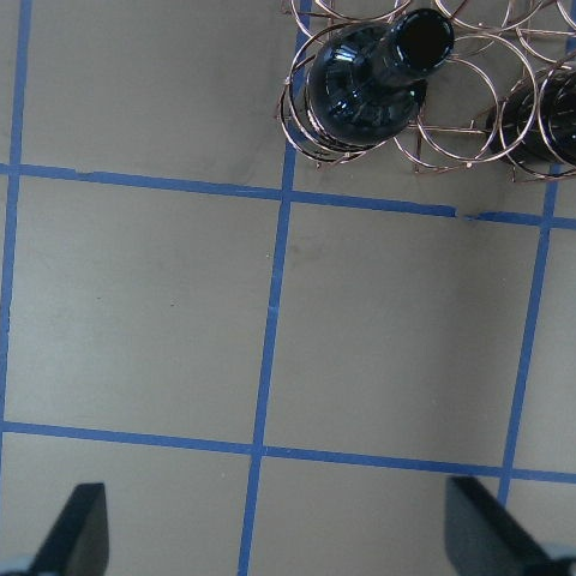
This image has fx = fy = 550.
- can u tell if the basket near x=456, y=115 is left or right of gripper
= right
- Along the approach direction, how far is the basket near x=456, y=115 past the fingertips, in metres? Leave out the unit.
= 0.348
